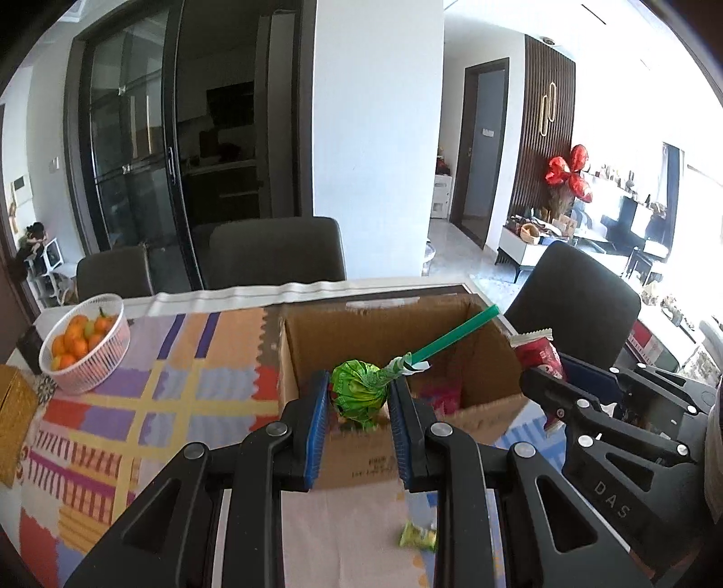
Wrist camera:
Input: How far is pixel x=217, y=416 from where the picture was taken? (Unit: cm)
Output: Pixel x=217, y=416 sits about 33.9 centimetres away.
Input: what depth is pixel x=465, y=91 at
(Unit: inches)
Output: Somewhere near 94.8 inches.
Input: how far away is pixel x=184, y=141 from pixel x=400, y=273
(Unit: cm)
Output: Roughly 323.3 centimetres.
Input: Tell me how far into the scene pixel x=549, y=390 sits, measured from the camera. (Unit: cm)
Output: 11.5 centimetres, roughly.
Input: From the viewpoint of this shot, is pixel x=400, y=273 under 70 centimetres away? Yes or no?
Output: no
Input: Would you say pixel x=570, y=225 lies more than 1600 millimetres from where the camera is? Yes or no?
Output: yes
